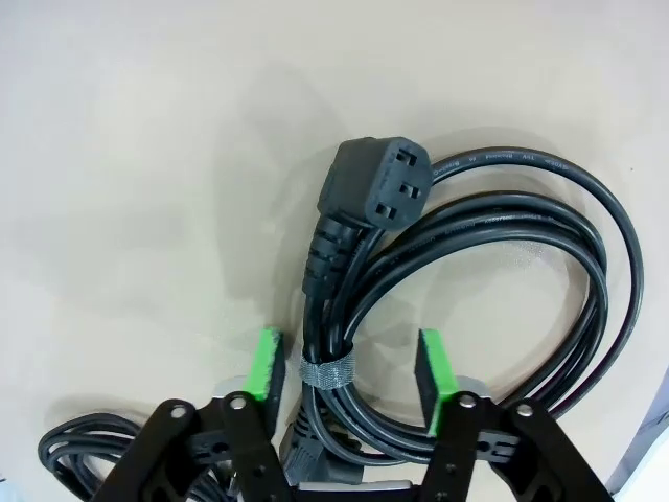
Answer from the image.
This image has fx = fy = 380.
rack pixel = no rack in this image
pixel column 306, row 468 depth estimate (millimeters) = 157
estimated depth of pixel column 138, row 318 (millimeters) = 142
plug in view = yes
